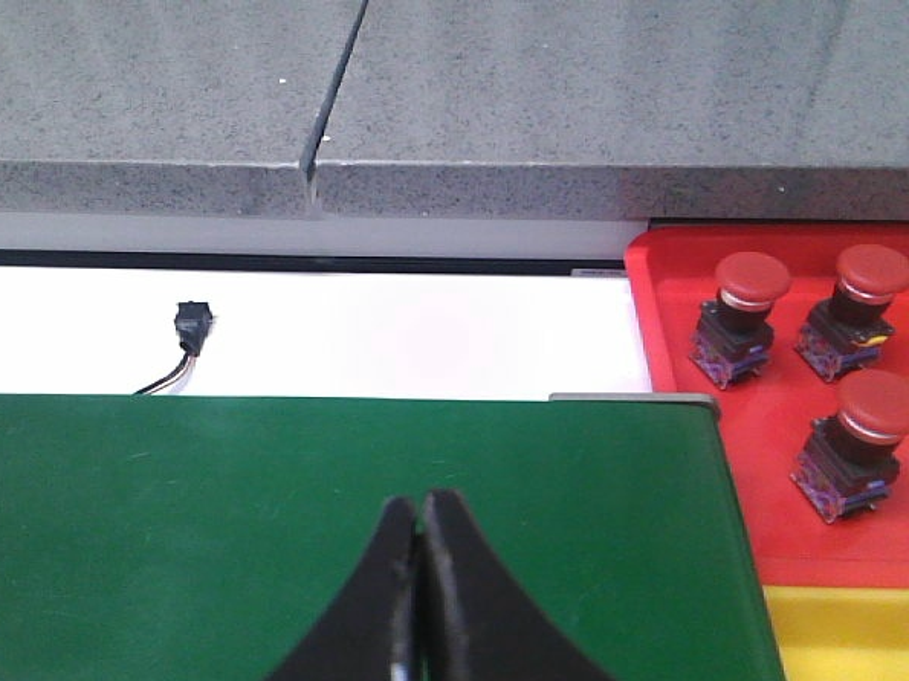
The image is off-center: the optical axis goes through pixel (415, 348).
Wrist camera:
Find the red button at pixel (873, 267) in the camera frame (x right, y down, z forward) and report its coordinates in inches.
9.5, -1.7, 15.8
